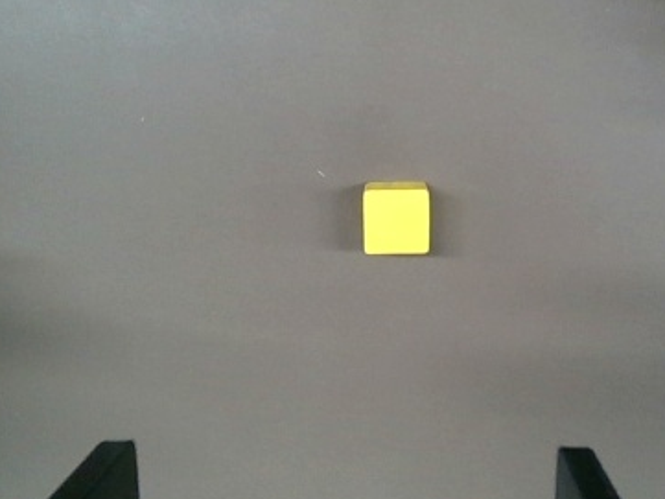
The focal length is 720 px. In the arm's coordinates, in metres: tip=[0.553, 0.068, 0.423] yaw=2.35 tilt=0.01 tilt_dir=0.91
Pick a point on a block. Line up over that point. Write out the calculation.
Block: pixel (396, 220)
Where the gripper would land: (380, 221)
Gap right in the image ≈ 0.013 m
Gap up in the image ≈ 0.000 m
Image right, in the arm's axes = (cos(yaw), sin(yaw)) = (cos(2.35), sin(2.35)) = (-0.703, 0.711)
Image up, in the arm's axes = (-sin(yaw), cos(yaw)) = (-0.711, -0.703)
Move = gap right × image right + gap up × image up = 0.013 × (-0.703, 0.711) + 0.000 × (-0.711, -0.703) = (-0.009, 0.009) m
Goal = tip + move = (0.553, 0.068) + (-0.009, 0.009) = (0.544, 0.077) m
Distance to move = √((-0.009)² + 0.009²) = 0.013 m
Lined up before moving (within 0.02 m)? 0.013 < 0.02, so yes
